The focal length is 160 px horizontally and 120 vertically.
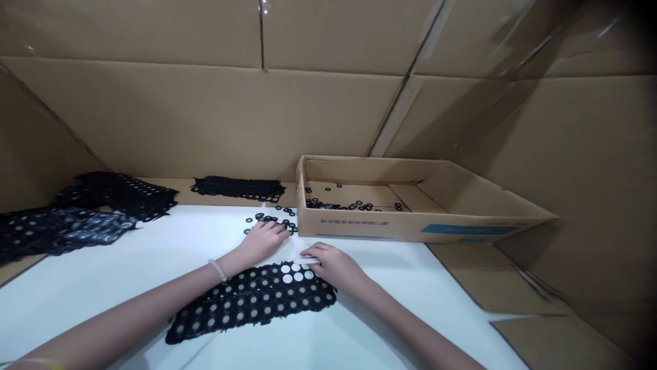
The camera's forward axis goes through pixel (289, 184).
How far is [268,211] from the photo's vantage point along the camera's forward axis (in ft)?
1.620

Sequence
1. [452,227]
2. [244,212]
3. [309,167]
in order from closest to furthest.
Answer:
1. [452,227]
2. [244,212]
3. [309,167]

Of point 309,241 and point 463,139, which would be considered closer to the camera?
point 309,241

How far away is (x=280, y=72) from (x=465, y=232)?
2.124 ft

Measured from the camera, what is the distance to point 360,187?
60.2 centimetres

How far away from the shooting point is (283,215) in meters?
0.477

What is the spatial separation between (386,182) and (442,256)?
33.1 cm

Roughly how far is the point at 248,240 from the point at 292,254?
11.1 centimetres

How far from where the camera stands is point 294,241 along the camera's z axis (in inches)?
15.80

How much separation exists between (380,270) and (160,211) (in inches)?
23.43

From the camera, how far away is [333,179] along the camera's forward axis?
607 millimetres

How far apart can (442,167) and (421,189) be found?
119 millimetres

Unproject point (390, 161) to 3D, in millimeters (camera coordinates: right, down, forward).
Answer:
(347, -103, 552)

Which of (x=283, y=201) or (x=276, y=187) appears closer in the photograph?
(x=283, y=201)

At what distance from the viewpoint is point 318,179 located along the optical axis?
60.4 centimetres

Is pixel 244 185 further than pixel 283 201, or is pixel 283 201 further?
pixel 244 185

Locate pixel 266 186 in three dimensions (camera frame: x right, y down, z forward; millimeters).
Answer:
(-88, 13, 607)

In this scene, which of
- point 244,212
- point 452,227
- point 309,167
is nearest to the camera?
point 452,227

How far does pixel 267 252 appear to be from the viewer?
327mm

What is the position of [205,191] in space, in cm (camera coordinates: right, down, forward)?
(-29.7, 3.8, 56.7)

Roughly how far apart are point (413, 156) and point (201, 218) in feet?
2.503

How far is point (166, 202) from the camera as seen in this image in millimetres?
493

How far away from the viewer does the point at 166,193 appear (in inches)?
19.87
